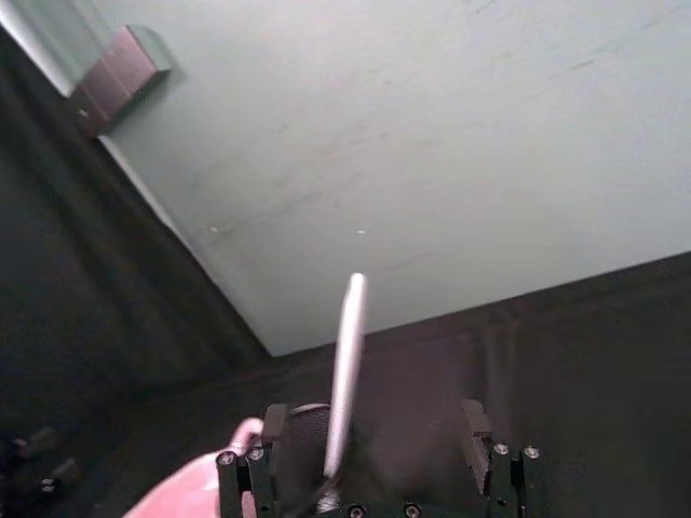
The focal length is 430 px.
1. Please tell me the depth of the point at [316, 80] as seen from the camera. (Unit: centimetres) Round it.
71 cm, roughly.
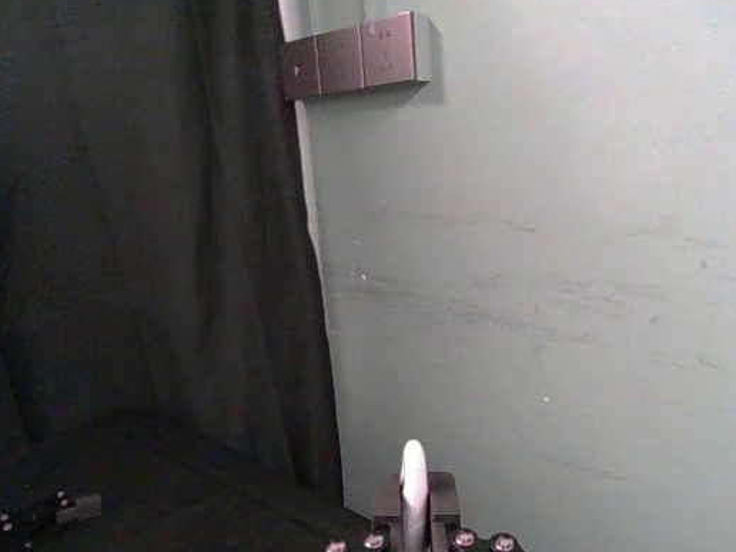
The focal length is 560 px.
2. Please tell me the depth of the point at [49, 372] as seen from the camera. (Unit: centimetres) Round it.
86 cm, roughly.
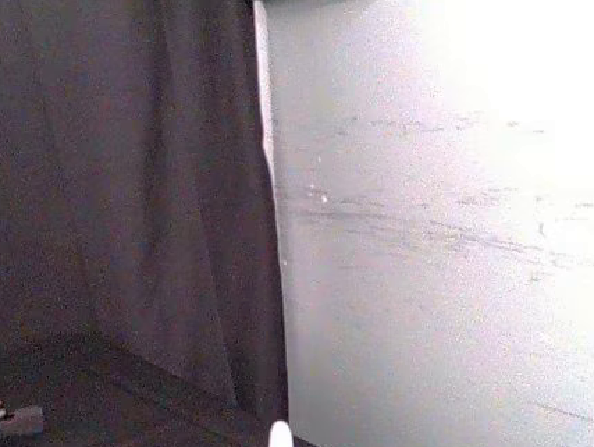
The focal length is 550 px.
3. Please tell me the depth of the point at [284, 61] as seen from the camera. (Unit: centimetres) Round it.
85 cm, roughly.
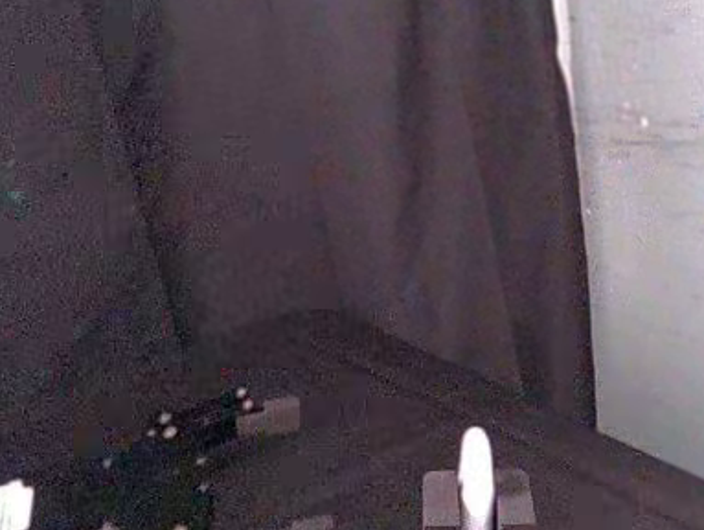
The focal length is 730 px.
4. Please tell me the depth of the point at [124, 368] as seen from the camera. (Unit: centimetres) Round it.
81 cm, roughly.
